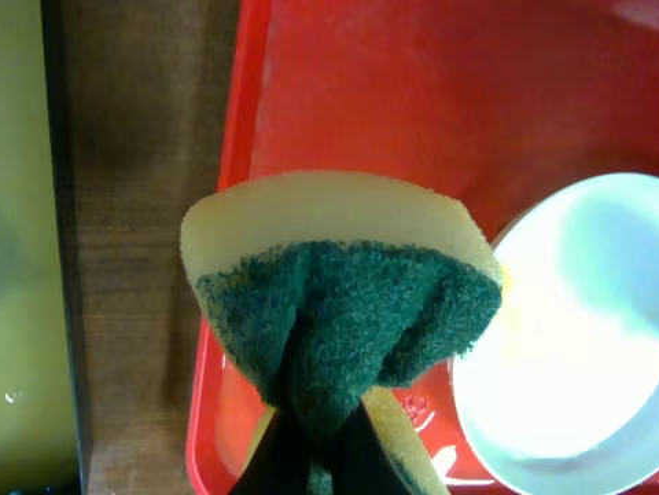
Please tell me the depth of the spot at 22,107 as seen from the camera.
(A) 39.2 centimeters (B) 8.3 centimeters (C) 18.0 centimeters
(C)
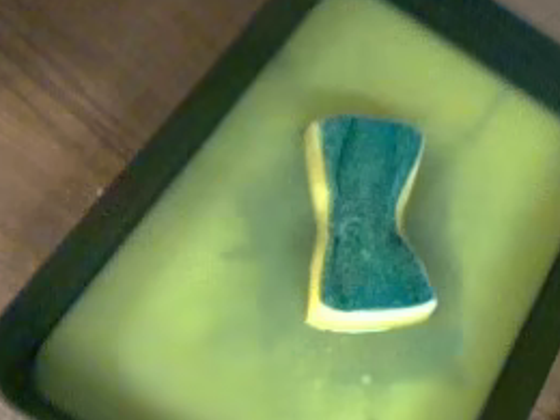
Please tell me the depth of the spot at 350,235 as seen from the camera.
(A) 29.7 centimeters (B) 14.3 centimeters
(A)
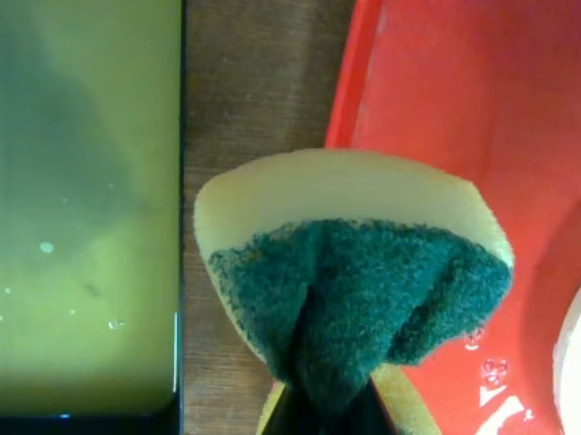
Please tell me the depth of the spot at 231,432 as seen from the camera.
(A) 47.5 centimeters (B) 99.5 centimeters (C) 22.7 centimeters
(C)
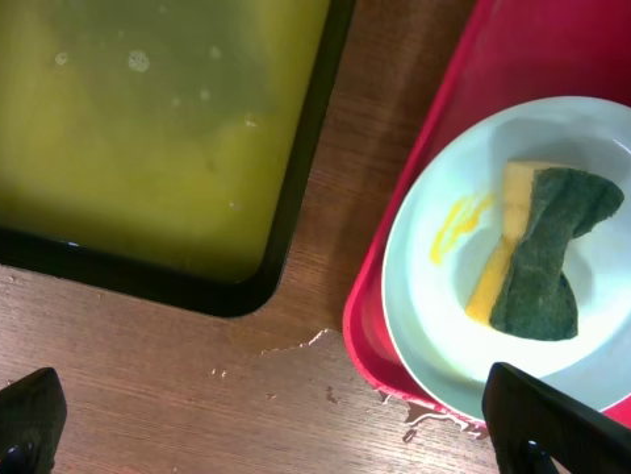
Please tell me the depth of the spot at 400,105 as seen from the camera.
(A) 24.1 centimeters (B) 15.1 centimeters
(A)
